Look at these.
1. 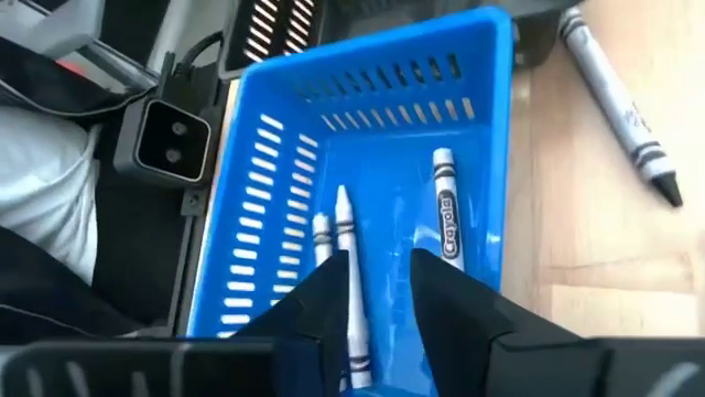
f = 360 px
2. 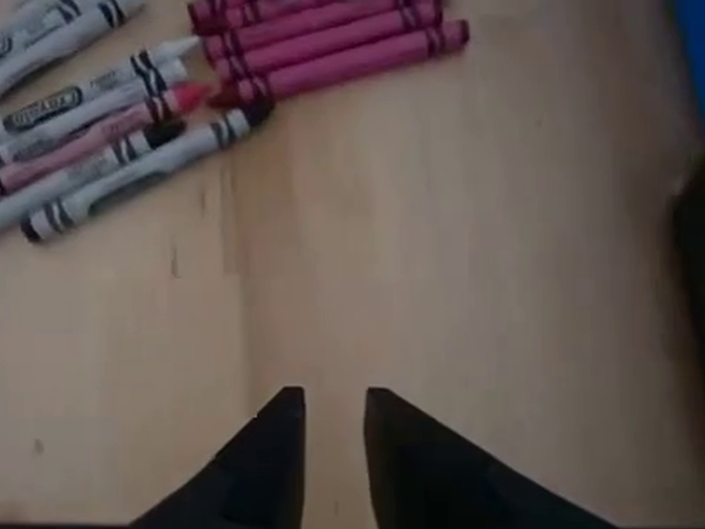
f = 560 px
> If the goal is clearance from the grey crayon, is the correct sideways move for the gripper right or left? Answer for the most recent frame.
right
